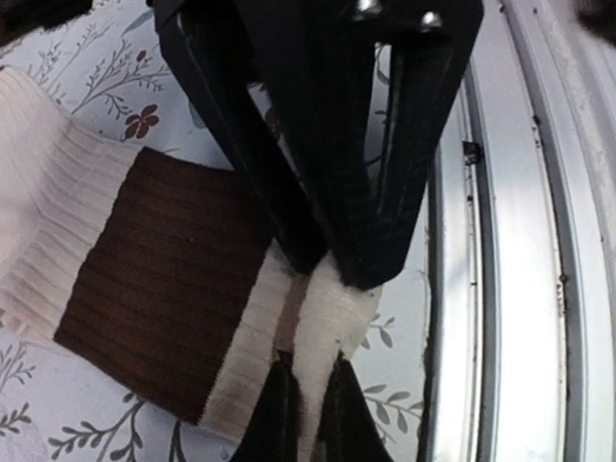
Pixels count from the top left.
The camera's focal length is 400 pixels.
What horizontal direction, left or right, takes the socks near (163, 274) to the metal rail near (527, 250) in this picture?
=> right
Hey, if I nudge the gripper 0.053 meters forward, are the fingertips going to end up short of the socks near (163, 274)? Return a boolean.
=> false
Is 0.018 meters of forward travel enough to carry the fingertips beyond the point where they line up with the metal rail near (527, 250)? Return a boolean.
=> false
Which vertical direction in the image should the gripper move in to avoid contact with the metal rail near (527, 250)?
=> down
